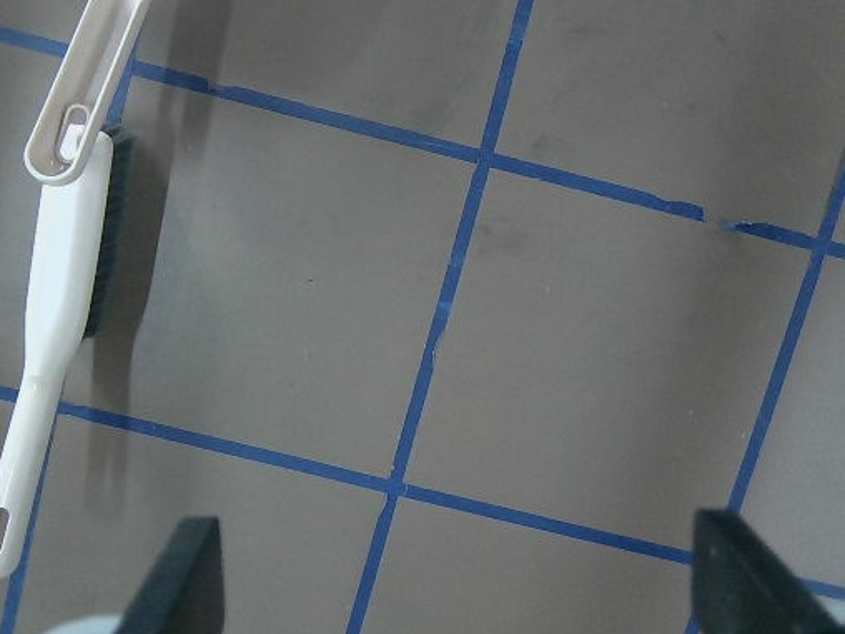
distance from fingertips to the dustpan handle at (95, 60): 36.8 centimetres.
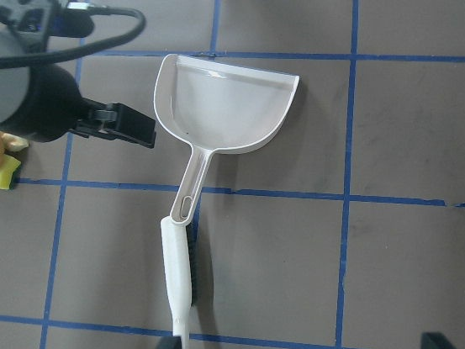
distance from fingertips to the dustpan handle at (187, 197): 44.2 centimetres.
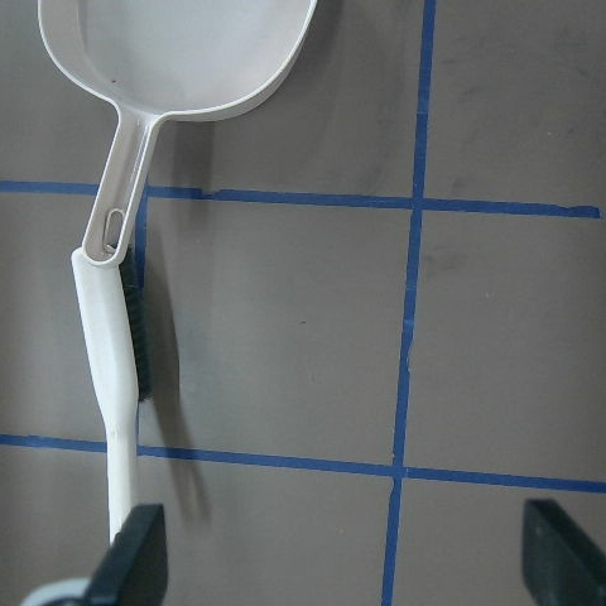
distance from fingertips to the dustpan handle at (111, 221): 35.4 centimetres.
